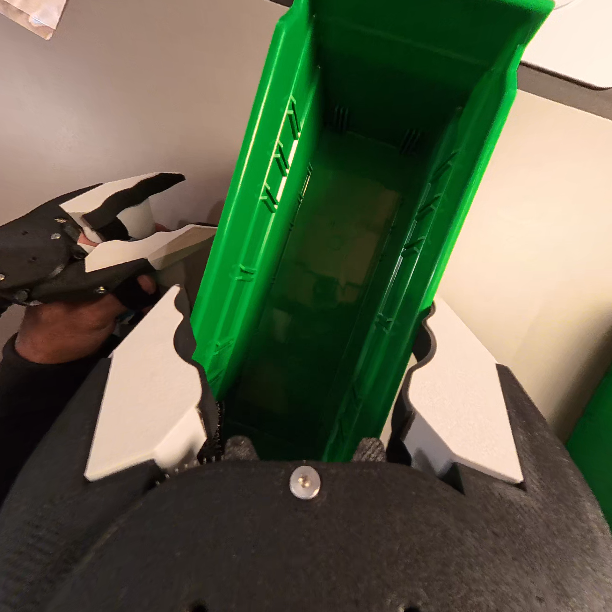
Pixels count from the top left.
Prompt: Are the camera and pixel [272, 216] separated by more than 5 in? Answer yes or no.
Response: Yes.

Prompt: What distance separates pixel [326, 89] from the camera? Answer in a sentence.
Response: Along the camera's viewing axis, pixel [326, 89] is 6.8 in out.

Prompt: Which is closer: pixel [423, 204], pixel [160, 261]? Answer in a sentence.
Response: In the comparison between pixel [423, 204] and pixel [160, 261], the closer to the camera is pixel [423, 204].

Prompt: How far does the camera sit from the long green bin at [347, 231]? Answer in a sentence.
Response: The range from the camera to the long green bin at [347, 231] is 8.0 in.

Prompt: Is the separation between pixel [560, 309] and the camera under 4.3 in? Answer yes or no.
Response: No.

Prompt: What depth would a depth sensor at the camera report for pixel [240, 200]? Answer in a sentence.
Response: From the look of it, pixel [240, 200] is 4.9 in from the camera.

